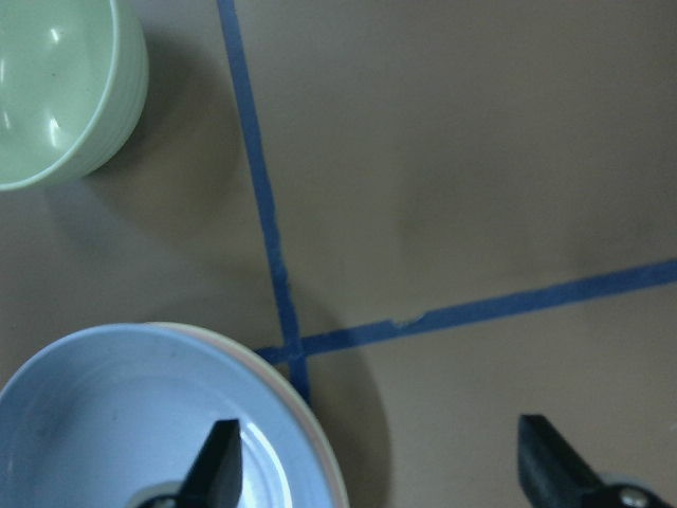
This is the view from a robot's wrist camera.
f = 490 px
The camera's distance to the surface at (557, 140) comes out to 22.7 centimetres.
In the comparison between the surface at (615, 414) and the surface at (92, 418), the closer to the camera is the surface at (615, 414).
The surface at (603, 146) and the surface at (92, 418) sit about 29.6 centimetres from each other.
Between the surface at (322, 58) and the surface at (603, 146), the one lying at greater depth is the surface at (322, 58).
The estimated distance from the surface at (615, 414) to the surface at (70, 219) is 31.1 centimetres.
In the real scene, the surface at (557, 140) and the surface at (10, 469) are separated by 32.9 centimetres, point to point.
